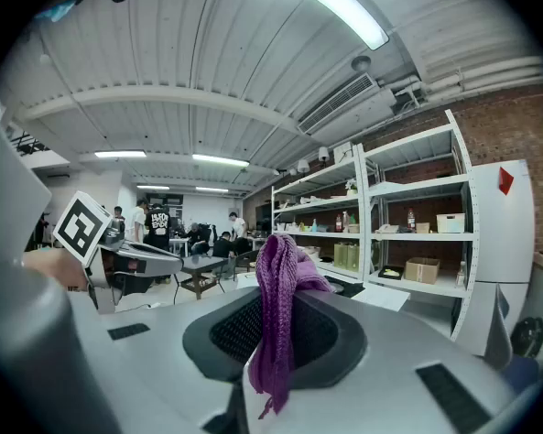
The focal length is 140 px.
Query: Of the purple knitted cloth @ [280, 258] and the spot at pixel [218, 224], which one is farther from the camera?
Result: The spot at pixel [218, 224] is more distant.
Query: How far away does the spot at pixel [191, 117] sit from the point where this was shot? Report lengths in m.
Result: The spot at pixel [191, 117] sits about 1.879 m away.
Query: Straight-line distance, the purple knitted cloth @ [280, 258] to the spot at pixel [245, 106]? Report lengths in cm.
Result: Roughly 224.9 cm.
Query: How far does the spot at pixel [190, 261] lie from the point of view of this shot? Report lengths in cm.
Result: Estimated at 169.8 cm.
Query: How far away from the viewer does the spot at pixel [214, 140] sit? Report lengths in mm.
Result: Around 2613 mm.
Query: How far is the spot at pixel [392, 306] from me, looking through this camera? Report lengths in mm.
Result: It's about 390 mm away.
